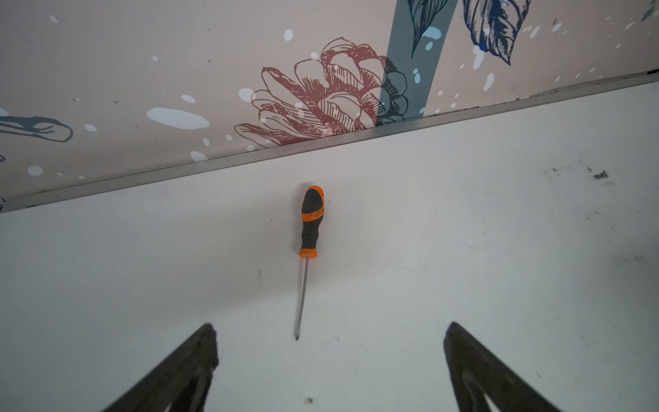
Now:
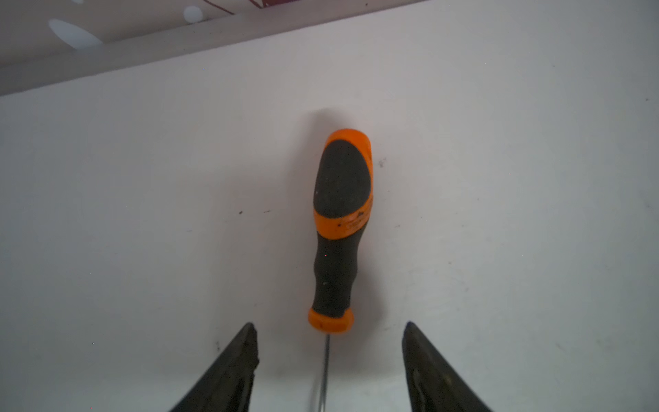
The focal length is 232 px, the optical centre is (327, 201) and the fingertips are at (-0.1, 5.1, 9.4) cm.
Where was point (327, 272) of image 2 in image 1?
[305, 233]
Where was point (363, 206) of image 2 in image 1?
[320, 209]
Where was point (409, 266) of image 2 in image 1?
[343, 238]
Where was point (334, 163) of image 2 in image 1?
[308, 196]
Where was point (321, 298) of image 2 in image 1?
[304, 242]
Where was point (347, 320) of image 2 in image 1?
[315, 252]
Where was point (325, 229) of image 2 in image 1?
[304, 218]
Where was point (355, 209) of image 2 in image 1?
[316, 210]
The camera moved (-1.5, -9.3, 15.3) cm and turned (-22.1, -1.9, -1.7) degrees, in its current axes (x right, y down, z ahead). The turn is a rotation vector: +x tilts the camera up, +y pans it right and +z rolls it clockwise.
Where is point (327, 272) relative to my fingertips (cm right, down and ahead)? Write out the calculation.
In image 1: (305, 233)
Lens distortion: small
With the camera's turn undone = (305, 233) rotated by (22.1, 1.9, 1.7) degrees = (313, 142)
Shift in y = 142 - 272 = -130 px
Pixels from centre = 142 - 201 = -59 px
Depth = (focal length * move down - pixels from centre * move ahead) / shift = (232 * (-9.3) - (-59) * 15.3) / (-130) = (-2157.6 - (-902.7)) / (-130) = -1254.9 / (-130) = 9.7 cm
Right of the camera ~ 0.0 cm
Down from the camera ~ 2.8 cm
Offset = (right, down, depth) - fingertips = (0.0, 2.8, 9.7) - (-0.1, 5.1, 9.4) = (0.1, -2.3, 0.3) cm
If I closed now, would that point be between the fingertips? no
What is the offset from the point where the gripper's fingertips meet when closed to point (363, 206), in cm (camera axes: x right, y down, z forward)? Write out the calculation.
In image 1: (320, 209)
Lens distortion: small
With the camera's turn undone = (320, 209) rotated by (22.1, 1.9, 1.7) degrees = (329, 116)
Shift in y = 116 - 206 = -90 px
Pixels from centre = 116 - 201 = -85 px
Depth = (focal length * move down - pixels from centre * move ahead) / shift = (232 * (-9.3) - (-85) * 15.3) / (-90) = (-2157.6 - (-1300.5)) / (-90) = -857.1 / (-90) = 9.5 cm
Right of the camera = (x - centre x) * depth / focal length = (363 - 327) * 9.5 / 232 = 1.5 cm
Down from the camera = (y - centre y) * depth / focal length = (206 - 201) * 9.5 / 232 = 0.2 cm
Offset = (right, down, depth) - fingertips = (1.5, 0.2, 9.5) - (-0.1, 5.1, 9.4) = (1.6, -4.9, 0.1) cm
If I closed now, would that point be between the fingertips? no
